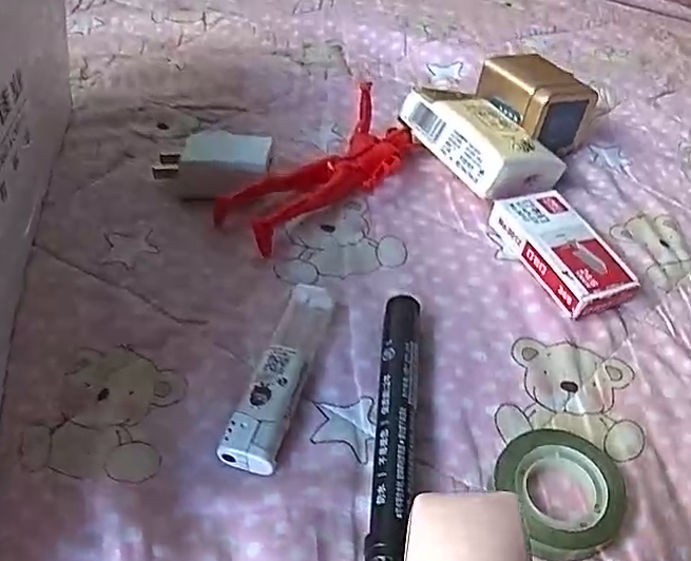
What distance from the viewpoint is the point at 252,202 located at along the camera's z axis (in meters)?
0.308

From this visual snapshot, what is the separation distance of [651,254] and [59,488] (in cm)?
29.3

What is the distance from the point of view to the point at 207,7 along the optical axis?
49.0cm

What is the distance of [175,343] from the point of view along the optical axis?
9.61 inches

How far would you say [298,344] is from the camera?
0.244 m

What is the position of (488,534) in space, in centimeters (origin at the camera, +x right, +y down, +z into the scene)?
(2.3, 4.0, 9.6)

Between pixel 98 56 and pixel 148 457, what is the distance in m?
0.329

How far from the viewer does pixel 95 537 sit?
0.185 meters

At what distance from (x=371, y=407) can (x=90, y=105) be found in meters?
0.275

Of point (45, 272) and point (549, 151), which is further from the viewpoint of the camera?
point (549, 151)

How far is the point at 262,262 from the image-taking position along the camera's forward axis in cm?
28.0

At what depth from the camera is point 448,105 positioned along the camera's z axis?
0.327 metres

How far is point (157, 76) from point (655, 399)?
34.9 centimetres

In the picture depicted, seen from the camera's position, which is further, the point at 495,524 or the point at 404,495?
the point at 404,495

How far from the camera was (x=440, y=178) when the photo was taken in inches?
13.28

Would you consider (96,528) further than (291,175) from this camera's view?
No

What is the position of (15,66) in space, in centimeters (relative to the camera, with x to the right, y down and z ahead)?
(-14.9, -10.4, 25.5)

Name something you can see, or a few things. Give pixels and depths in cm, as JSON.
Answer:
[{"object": "gold cube", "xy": [536, 100], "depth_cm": 33.6}, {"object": "red-white staple box", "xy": [562, 254], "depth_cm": 27.9}, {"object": "black marker", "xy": [394, 411], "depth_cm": 21.4}, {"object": "red plastic clip", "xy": [325, 180], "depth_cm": 32.1}, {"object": "green tape roll", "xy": [562, 497], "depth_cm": 20.6}, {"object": "white lighter-like stick", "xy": [280, 394], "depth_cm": 21.9}]
